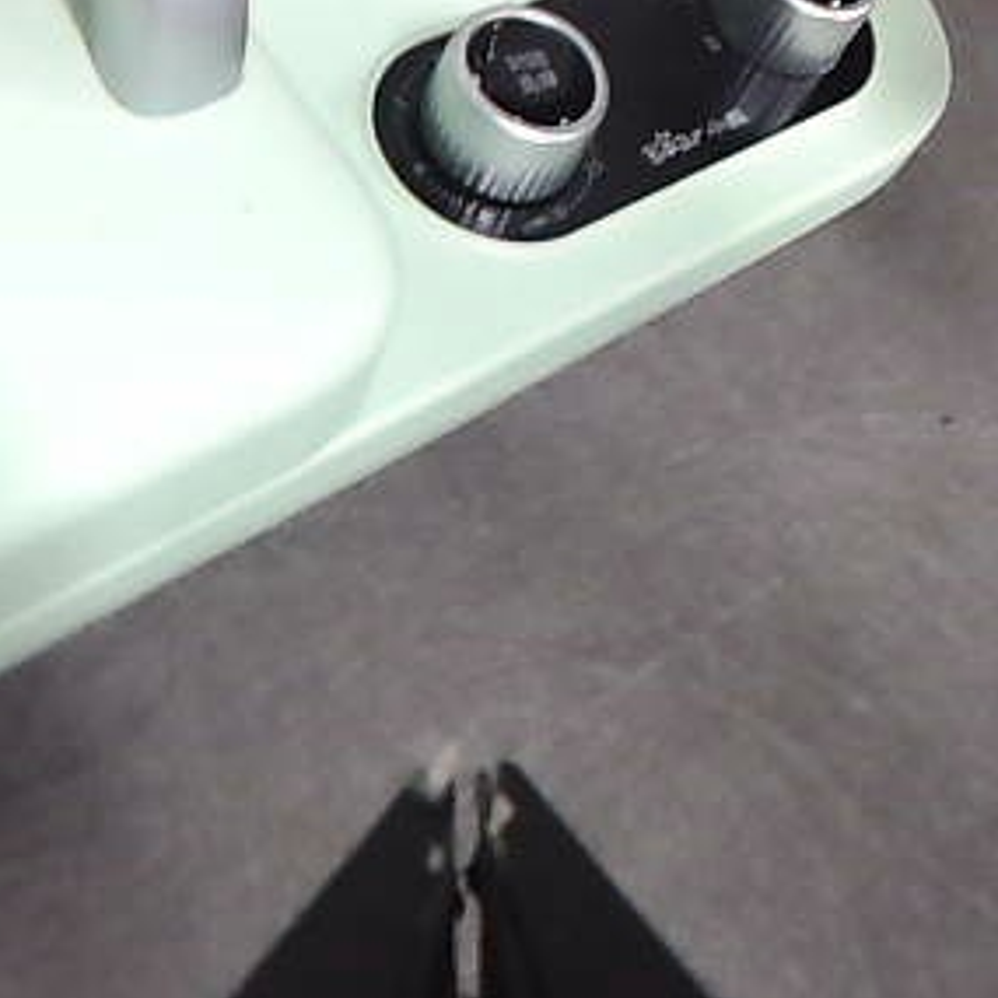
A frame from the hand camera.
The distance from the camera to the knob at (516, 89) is 29.7 centimetres.
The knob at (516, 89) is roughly 3.2 centimetres across.
